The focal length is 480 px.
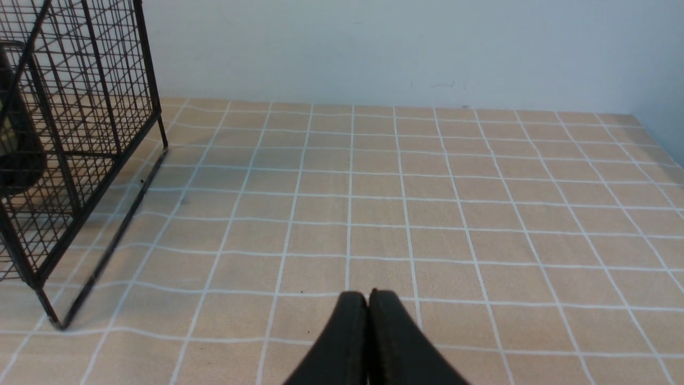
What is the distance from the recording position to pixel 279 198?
1.372 feet

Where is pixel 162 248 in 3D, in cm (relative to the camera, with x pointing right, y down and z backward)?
(-14.1, 3.5, -36.3)

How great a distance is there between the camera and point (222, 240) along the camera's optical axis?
372mm

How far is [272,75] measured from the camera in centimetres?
55.1

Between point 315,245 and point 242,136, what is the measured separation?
0.185 metres

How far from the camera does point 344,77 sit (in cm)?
55.0

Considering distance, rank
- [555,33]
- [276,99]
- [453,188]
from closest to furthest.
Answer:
[453,188] → [555,33] → [276,99]

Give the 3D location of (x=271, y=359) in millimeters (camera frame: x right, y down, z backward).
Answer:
(-48, 94, -288)

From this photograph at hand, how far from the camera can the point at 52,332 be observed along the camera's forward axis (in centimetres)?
29.7

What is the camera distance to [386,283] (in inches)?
13.43

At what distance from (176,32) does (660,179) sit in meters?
0.509

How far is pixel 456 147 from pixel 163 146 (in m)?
0.291

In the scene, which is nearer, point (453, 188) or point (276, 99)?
point (453, 188)

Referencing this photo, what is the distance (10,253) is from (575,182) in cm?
43.5

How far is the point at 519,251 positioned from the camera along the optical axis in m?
0.373

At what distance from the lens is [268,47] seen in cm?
53.2

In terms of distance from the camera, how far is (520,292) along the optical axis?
33.8 cm

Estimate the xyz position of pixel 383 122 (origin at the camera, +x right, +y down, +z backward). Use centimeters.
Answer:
(3.5, -8.8, -53.6)

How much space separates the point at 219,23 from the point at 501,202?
1.131ft

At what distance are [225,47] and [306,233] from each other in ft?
0.875

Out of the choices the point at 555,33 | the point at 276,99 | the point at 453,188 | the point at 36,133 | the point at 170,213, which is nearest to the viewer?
the point at 36,133

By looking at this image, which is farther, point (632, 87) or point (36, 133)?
point (632, 87)
